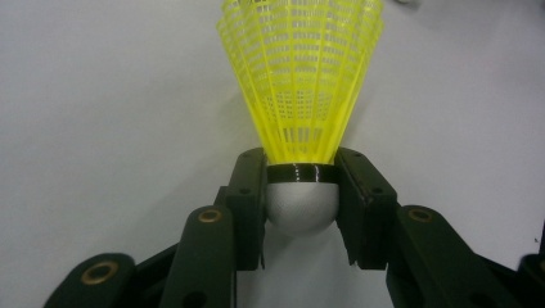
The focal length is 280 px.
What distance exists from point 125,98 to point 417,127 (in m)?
0.155

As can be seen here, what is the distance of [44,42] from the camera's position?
5.47 inches

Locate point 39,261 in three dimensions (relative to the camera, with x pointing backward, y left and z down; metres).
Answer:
(-0.096, 0.081, 0.037)

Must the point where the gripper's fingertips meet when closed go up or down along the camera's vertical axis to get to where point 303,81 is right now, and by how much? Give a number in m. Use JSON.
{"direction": "up", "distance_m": 0.029}

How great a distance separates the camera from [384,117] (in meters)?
0.157

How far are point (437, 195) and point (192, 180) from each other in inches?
4.68

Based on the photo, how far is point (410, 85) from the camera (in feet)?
0.570

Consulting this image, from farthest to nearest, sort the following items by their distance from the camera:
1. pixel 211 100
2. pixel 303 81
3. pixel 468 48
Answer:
pixel 468 48 → pixel 211 100 → pixel 303 81

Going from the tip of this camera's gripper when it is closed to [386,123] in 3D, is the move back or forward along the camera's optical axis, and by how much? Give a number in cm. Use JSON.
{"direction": "forward", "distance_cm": 4.2}

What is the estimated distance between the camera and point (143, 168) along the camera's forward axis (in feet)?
0.388

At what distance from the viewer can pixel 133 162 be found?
0.119 meters

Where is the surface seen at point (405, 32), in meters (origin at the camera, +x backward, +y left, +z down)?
(-0.201, -0.096, -0.088)

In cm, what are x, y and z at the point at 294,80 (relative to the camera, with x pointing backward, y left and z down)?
(-8.2, -0.6, -2.2)

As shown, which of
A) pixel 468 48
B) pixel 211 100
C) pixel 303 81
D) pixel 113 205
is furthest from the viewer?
pixel 468 48

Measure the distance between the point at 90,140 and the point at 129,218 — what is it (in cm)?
4.1

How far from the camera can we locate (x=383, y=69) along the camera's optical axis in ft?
0.577

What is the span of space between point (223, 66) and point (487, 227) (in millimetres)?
158

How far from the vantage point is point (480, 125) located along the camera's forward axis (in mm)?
169

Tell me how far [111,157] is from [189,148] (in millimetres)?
32

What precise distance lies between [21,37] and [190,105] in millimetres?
91

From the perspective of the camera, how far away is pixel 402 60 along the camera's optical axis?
7.26 inches

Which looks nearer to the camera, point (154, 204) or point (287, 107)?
point (287, 107)

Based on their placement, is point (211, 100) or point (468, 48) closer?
point (211, 100)

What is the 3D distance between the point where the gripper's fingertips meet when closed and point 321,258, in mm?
37

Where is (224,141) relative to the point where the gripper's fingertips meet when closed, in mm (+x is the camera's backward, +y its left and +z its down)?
(-18, 32, -13)

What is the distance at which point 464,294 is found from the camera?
1.79 inches

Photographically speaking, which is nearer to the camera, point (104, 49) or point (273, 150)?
point (273, 150)
